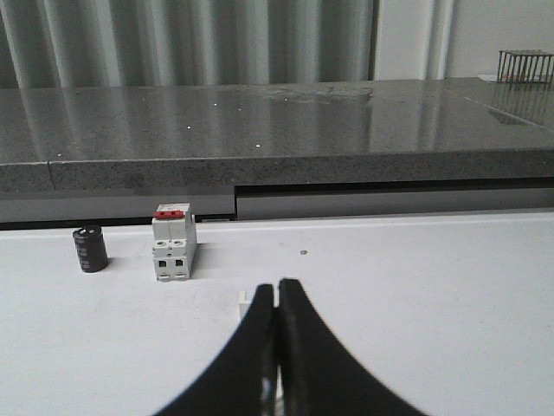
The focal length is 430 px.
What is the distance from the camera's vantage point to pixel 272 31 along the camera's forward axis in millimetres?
1008

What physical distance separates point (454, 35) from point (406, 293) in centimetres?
88.3

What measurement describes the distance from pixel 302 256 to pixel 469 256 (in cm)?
19.4

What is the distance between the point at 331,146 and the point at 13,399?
442mm

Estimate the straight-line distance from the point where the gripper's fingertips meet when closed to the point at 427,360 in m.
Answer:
0.287

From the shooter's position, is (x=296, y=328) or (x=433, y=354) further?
(x=433, y=354)

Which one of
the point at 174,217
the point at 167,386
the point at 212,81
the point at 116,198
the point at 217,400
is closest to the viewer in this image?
the point at 217,400

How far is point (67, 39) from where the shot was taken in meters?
1.030

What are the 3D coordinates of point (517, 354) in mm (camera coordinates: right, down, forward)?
(202, 130, 358)

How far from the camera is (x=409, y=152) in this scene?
55.2cm

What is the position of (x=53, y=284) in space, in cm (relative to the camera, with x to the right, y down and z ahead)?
(-24.1, 9.4, 46.8)

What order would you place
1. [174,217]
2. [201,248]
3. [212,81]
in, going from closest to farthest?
1. [174,217]
2. [201,248]
3. [212,81]

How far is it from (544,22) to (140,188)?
1.092 metres

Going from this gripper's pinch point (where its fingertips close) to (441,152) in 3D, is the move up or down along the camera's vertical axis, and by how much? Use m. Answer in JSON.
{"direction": "up", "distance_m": 0.091}

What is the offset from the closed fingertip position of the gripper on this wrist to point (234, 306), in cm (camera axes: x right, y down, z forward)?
(-4.3, 7.6, 30.9)

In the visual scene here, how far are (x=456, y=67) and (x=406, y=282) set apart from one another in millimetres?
861

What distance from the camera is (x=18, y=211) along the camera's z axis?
1.923ft

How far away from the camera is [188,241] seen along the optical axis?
1.564 ft

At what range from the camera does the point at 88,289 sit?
17.97 inches

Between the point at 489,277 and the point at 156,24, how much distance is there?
87.3 centimetres

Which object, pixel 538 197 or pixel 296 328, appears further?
pixel 538 197

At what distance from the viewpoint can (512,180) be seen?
601 mm

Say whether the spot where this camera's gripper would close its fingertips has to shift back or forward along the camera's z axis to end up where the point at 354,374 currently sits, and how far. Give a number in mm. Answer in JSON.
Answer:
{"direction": "back", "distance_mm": 46}

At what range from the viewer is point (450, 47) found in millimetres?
1100

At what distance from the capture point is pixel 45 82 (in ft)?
3.599

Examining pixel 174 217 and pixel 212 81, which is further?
pixel 212 81

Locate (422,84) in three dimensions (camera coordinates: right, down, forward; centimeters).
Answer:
(35.6, -27.2, 102.8)
